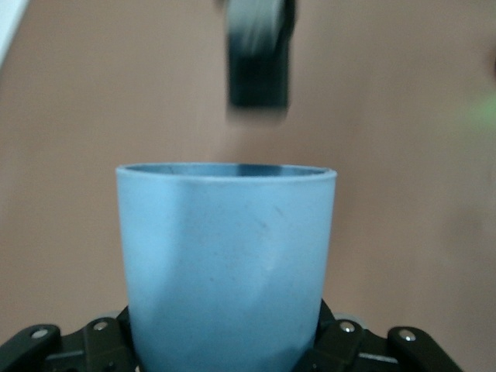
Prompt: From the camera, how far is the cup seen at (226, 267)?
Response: 3.6 inches from the camera.

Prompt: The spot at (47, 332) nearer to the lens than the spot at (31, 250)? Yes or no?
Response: Yes

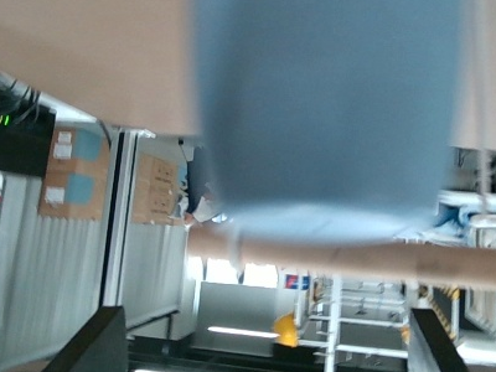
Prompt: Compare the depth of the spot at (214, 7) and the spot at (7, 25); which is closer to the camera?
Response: The spot at (214, 7), I think.

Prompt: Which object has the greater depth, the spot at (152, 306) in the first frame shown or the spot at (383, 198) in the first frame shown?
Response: The spot at (383, 198) in the first frame shown is farther.

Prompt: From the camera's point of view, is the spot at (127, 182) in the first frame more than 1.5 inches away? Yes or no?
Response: Yes

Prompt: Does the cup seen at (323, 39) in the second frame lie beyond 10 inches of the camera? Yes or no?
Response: No

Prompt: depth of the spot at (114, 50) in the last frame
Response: Roughly 19.0 inches.

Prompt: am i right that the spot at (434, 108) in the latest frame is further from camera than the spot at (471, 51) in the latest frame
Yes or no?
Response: No

